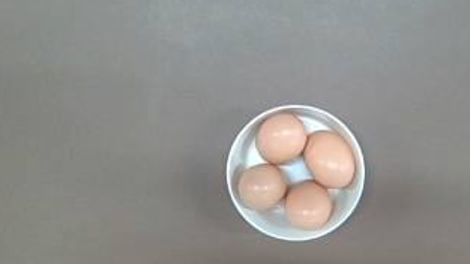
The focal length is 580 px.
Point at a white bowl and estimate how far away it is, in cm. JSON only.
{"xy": [271, 222], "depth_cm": 52.2}
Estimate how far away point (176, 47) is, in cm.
53.0
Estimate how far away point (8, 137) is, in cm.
55.3
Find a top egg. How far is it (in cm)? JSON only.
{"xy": [281, 137], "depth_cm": 49.6}
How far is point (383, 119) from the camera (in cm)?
53.8
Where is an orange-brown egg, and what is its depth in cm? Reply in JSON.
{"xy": [307, 200], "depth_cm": 51.0}
